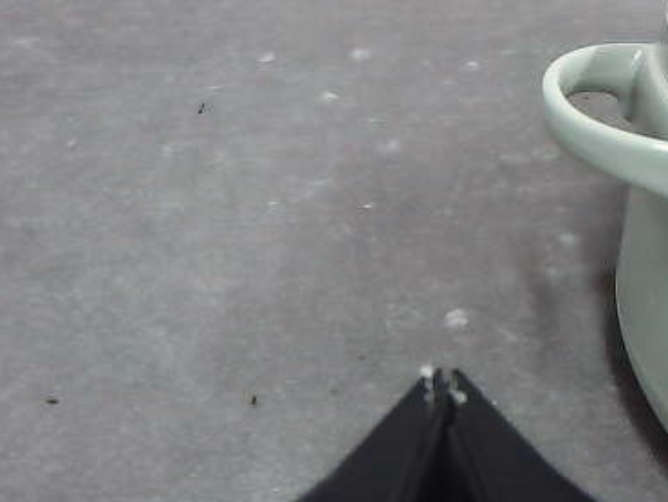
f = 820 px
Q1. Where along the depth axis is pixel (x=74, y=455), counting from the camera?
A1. 12 inches

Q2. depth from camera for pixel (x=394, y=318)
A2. 13 inches

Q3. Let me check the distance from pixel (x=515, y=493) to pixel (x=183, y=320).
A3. 11 inches

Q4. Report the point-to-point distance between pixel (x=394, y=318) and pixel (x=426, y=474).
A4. 9 inches

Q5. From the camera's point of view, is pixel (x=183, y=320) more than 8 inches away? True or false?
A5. true

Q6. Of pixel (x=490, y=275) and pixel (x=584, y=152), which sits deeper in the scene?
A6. pixel (x=490, y=275)

